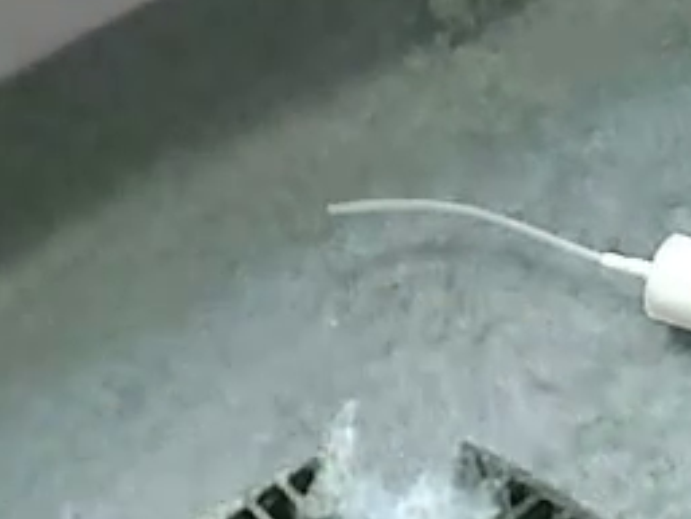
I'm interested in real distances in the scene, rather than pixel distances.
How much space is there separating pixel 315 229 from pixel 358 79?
61 millimetres

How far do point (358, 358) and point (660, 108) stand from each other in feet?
0.38

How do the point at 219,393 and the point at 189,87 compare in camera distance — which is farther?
the point at 189,87

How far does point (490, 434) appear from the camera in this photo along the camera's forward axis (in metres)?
0.33

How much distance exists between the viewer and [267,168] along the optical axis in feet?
1.39

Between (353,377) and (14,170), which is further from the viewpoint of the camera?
(14,170)

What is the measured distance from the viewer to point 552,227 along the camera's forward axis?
1.158ft

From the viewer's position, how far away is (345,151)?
0.41 meters

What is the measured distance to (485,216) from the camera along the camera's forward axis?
366mm

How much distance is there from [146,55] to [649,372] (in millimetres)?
262

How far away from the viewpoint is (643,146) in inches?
13.84

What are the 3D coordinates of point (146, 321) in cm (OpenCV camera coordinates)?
(-6.7, 2.1, 41.4)

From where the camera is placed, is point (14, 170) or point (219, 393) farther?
point (14, 170)

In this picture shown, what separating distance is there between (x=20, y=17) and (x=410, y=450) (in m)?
0.27

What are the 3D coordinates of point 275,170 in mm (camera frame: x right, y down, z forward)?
(-24, -31, 421)

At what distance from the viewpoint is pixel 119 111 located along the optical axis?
481 millimetres

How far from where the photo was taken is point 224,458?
0.37 m

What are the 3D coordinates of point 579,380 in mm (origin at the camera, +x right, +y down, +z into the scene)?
(63, 33, 323)

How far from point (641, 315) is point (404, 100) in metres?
0.12

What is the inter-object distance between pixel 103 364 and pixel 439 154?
13.4cm

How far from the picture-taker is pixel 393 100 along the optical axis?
41.1cm
